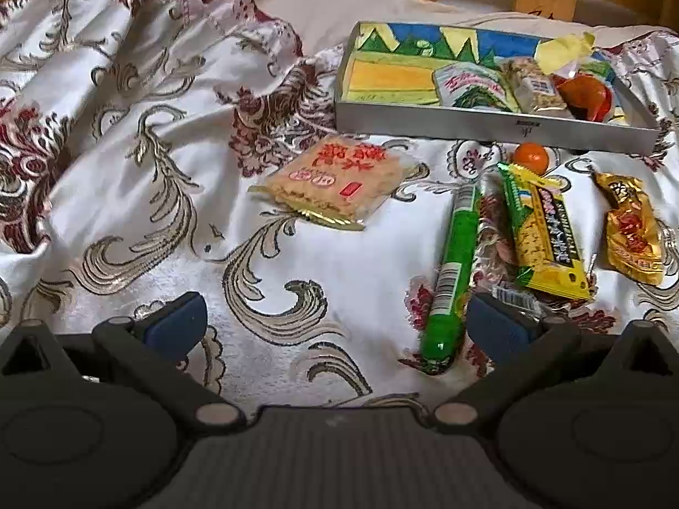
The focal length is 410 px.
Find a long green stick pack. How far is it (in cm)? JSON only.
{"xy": [453, 272], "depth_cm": 22.4}
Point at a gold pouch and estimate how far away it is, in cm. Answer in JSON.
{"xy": [631, 228], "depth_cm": 25.2}
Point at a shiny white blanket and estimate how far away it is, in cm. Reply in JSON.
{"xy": [125, 201], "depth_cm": 23.9}
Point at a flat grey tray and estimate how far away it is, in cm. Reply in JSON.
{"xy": [493, 132], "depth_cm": 36.6}
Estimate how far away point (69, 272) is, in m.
0.193
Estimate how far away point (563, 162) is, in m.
0.351
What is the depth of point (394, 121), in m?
0.375
